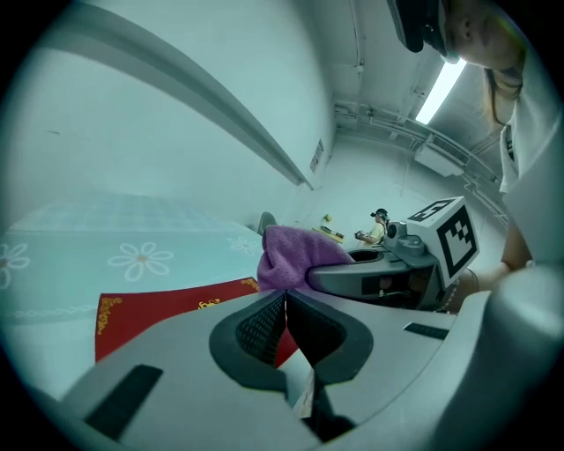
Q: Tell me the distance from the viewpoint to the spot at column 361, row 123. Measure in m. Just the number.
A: 2.06
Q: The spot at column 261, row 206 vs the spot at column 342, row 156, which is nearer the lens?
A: spot at column 261, row 206
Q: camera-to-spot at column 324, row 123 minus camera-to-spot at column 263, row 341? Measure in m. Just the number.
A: 1.77
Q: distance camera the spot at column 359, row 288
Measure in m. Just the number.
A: 0.11
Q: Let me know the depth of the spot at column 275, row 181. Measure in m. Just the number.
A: 1.62
